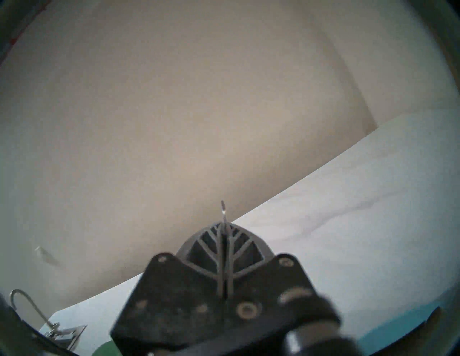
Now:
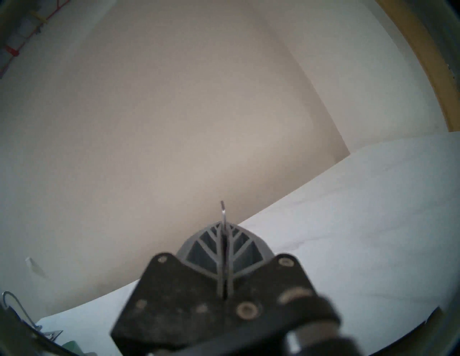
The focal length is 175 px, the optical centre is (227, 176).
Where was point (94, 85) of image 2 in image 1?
[112, 49]
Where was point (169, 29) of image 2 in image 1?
out of view
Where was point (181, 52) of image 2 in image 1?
[209, 12]
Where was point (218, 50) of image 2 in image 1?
[249, 12]
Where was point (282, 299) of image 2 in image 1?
on the gripper
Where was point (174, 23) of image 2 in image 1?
out of view
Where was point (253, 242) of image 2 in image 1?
on the gripper
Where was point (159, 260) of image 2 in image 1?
on the gripper
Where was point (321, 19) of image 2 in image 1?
out of view
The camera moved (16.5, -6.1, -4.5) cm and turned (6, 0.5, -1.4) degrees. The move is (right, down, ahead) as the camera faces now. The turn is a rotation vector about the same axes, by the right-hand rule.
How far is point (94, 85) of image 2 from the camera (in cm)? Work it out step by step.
In image 1: (112, 49)
Lens distortion: too large to triangulate
Depth ≈ 82.4 cm
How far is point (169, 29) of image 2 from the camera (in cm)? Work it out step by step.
In image 1: out of view, so can't triangulate
Depth ≈ 83.0 cm
